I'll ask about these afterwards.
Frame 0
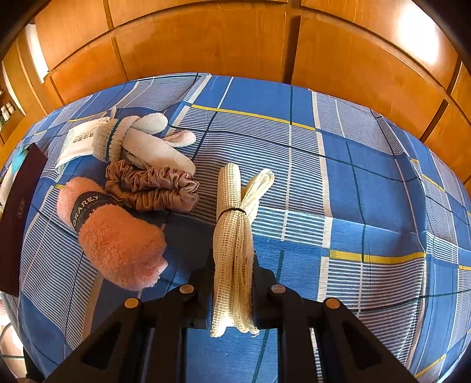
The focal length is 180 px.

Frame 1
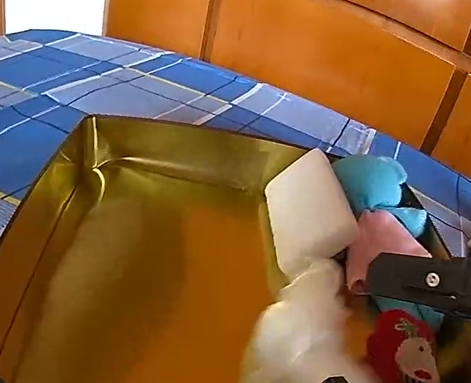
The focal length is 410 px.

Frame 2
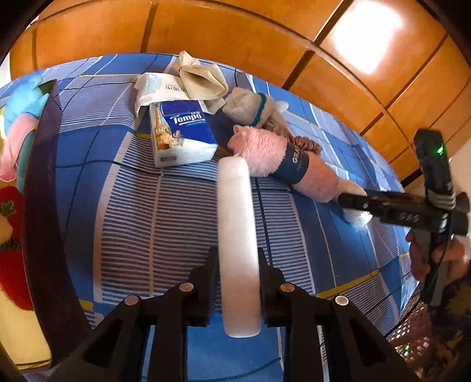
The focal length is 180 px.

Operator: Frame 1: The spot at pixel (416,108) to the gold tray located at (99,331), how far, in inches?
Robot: 20.8 inches
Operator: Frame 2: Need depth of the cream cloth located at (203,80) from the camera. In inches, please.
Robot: 7.3 inches
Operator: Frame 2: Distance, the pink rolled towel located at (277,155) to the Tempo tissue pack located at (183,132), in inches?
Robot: 3.4 inches
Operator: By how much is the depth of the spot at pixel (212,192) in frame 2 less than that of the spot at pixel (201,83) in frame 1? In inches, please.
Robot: 15.4 inches
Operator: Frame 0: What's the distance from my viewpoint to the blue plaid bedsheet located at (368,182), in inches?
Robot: 6.4 inches
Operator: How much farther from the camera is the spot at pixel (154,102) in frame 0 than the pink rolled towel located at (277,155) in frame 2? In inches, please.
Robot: 3.1 inches
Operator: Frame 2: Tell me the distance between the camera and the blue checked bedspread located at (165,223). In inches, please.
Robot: 5.0 inches
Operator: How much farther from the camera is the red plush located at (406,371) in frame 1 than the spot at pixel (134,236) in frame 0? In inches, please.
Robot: 3.6 inches
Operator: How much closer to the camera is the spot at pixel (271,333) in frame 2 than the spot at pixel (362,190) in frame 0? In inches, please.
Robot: 1.7 inches
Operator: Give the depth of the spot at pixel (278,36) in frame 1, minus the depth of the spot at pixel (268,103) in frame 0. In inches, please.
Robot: 15.1 inches
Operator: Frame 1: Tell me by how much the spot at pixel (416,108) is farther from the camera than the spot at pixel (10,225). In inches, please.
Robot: 14.5 inches
